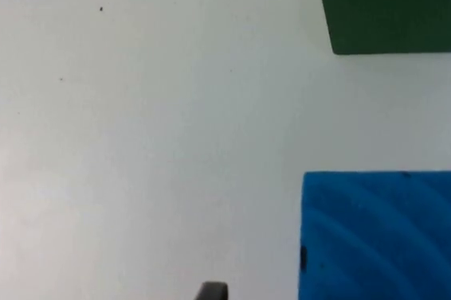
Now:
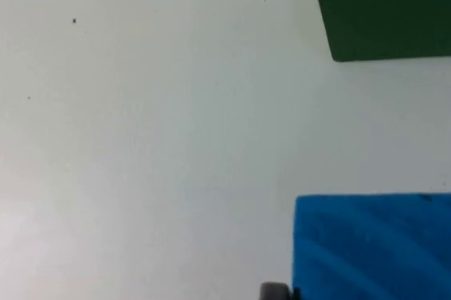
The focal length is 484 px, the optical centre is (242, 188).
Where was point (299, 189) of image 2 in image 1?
[298, 165]
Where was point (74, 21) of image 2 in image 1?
[101, 9]
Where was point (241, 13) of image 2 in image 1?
[252, 9]
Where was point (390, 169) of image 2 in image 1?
[378, 150]
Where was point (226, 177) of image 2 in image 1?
[236, 153]
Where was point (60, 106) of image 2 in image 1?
[87, 86]
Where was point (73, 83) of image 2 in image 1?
[100, 66]
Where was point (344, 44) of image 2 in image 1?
[344, 40]
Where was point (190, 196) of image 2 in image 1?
[204, 169]
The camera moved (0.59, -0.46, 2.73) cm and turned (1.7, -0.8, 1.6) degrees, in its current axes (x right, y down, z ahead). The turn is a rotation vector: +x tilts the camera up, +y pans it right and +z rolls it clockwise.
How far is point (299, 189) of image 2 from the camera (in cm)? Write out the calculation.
In image 1: (298, 165)
Lens distortion: small
Corrected for the turn = (298, 165) rotated by (-1.7, 0.8, -1.6) degrees = (304, 178)
Parallax in y = 178 - 189 = -11 px
Pixels from centre = 178 - 188 = -10 px
Depth = (focal length * move down - pixels from centre * move ahead) / parallax = (484 * (-0.46) - (-10) * 2.73) / (-11) = (-222.64 - (-27.3)) / (-11) = -195.34 / (-11) = 17.8 cm
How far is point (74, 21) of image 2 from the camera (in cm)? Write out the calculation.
In image 1: (101, 9)
Lens distortion: small
Corrected for the turn = (101, 9) rotated by (-1.7, 0.8, -1.6) degrees = (105, 30)
Parallax in x = 105 - 74 = 31 px
Pixels from centre = 105 - 242 = -137 px
Depth = (focal length * move right - pixels from centre * move ahead) / parallax = (484 * 0.59 - (-137) * 2.73) / 31 = (285.56 - (-374.01)) / 31 = 659.57 / 31 = 21.3 cm
